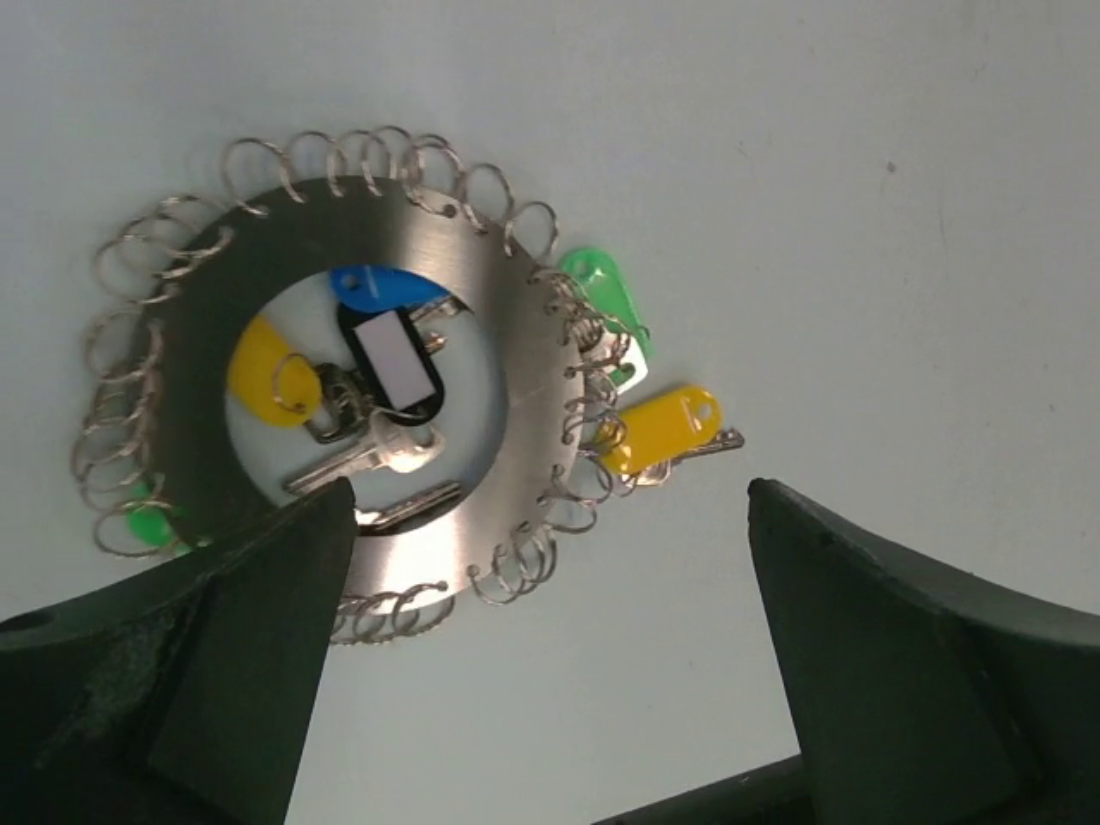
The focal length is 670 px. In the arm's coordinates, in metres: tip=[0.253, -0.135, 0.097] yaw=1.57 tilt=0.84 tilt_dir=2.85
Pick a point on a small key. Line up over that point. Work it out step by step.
Small key: pixel (387, 446)
Where the gripper would land: (474, 449)
Gap right in the image ~ -0.029 m
Gap up in the image ~ 0.003 m
Image right, in the arm's axes = (cos(yaw), sin(yaw)) = (cos(1.57), sin(1.57)) = (0.001, 1.000)
Image up, in the arm's axes = (-sin(yaw), cos(yaw)) = (-1.000, 0.001)
Move = gap right * image right + gap up * image up = -0.029 * (0.001, 1.000) + 0.003 * (-1.000, 0.001) = (-0.003, -0.029) m
Target = tip + move = (0.253, -0.135) + (-0.003, -0.029) = (0.250, -0.164) m
Distance to move = sqrt((-0.003)**2 + (-0.029)**2) = 0.029 m
Lined up already (within 0.02 m)? 0.029 >= 0.02, so no
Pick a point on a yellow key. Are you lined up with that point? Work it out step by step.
Yellow key: pixel (681, 420)
Where the gripper would land: (474, 449)
Gap right in the image ~ 0.077 m
Gap up in the image ~ 0.008 m
Image right, in the arm's axes = (cos(yaw), sin(yaw)) = (cos(1.57), sin(1.57)) = (0.001, 1.000)
Image up, in the arm's axes = (-sin(yaw), cos(yaw)) = (-1.000, 0.001)
Move = gap right * image right + gap up * image up = 0.077 * (0.001, 1.000) + 0.008 * (-1.000, 0.001) = (-0.008, 0.077) m
Target = tip + move = (0.253, -0.135) + (-0.008, 0.077) = (0.245, -0.058) m
Distance to move = sqrt((-0.008)**2 + 0.077**2) = 0.077 m
Lined up (within 0.02 m)? 0.077 >= 0.02, so no
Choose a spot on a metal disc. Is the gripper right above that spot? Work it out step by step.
Metal disc: pixel (322, 232)
Where the gripper would land: (474, 449)
Gap right in the image ~ -0.047 m
Gap up in the image ~ 0.070 m
Image right, in the arm's axes = (cos(yaw), sin(yaw)) = (cos(1.57), sin(1.57)) = (0.001, 1.000)
Image up, in the arm's axes = (-sin(yaw), cos(yaw)) = (-1.000, 0.001)
Move = gap right * image right + gap up * image up = -0.047 * (0.001, 1.000) + 0.070 * (-1.000, 0.001) = (-0.070, -0.047) m
Target = tip + move = (0.253, -0.135) + (-0.070, -0.047) = (0.183, -0.182) m
Distance to move = sqrt((-0.070)**2 + (-0.047)**2) = 0.084 m
Lined up (within 0.02 m)? 0.084 >= 0.02, so no
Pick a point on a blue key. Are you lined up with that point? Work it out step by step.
Blue key: pixel (372, 291)
Where the gripper would land: (474, 449)
Gap right in the image ~ -0.033 m
Gap up in the image ~ 0.053 m
Image right, in the arm's axes = (cos(yaw), sin(yaw)) = (cos(1.57), sin(1.57)) = (0.001, 1.000)
Image up, in the arm's axes = (-sin(yaw), cos(yaw)) = (-1.000, 0.001)
Move = gap right * image right + gap up * image up = -0.033 * (0.001, 1.000) + 0.053 * (-1.000, 0.001) = (-0.053, -0.033) m
Target = tip + move = (0.253, -0.135) + (-0.053, -0.033) = (0.200, -0.168) m
Distance to move = sqrt((-0.053)**2 + (-0.033)**2) = 0.062 m
Lined up (within 0.02 m)? 0.062 >= 0.02, so no
